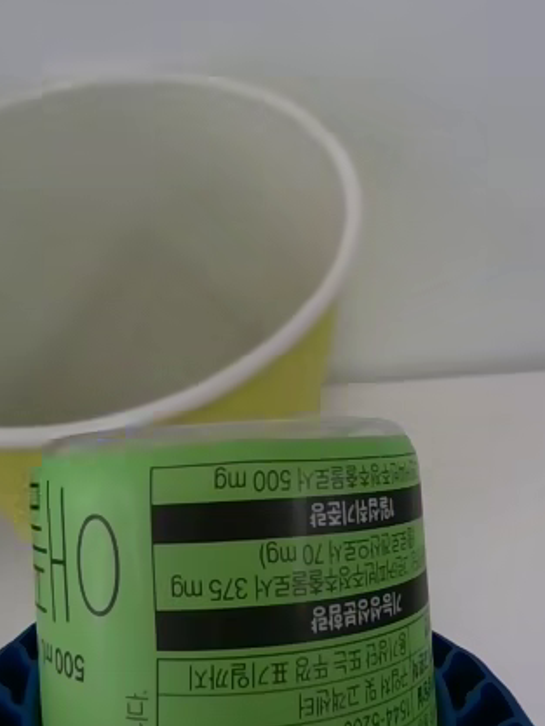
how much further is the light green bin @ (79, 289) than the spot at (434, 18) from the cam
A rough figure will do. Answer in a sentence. That's about 10 cm.
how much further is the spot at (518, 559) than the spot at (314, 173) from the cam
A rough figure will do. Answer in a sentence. That's about 10 cm.
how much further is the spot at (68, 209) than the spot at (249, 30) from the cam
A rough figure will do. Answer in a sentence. That's about 6 cm.
